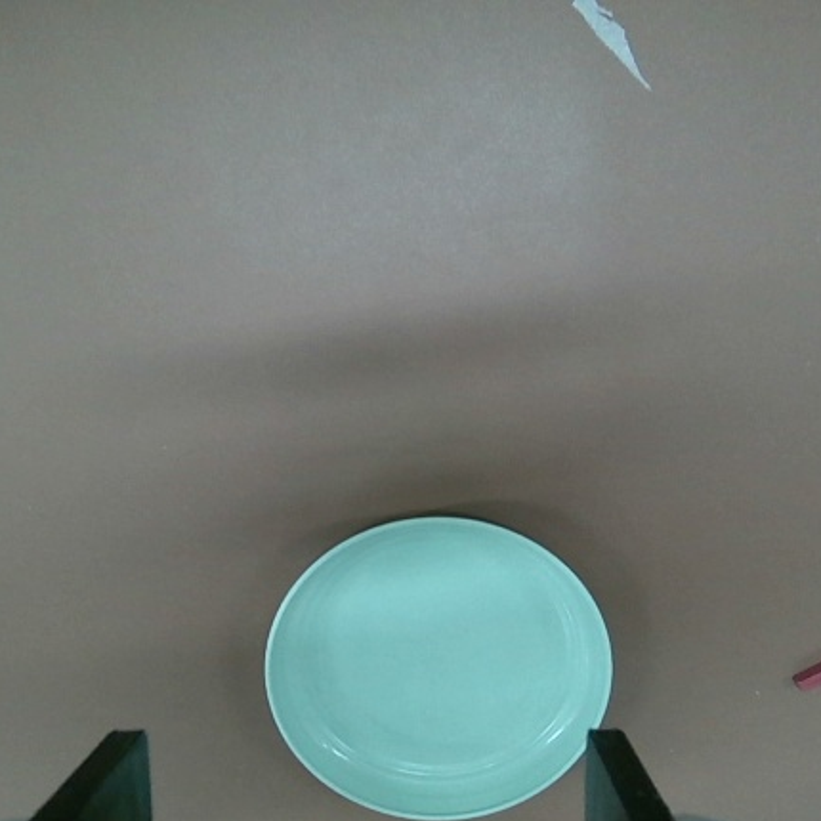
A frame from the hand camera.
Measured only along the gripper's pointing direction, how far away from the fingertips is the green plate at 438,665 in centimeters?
27.1 cm.

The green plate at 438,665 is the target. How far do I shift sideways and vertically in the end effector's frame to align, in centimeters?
Right 2.3 cm and down 8.0 cm.

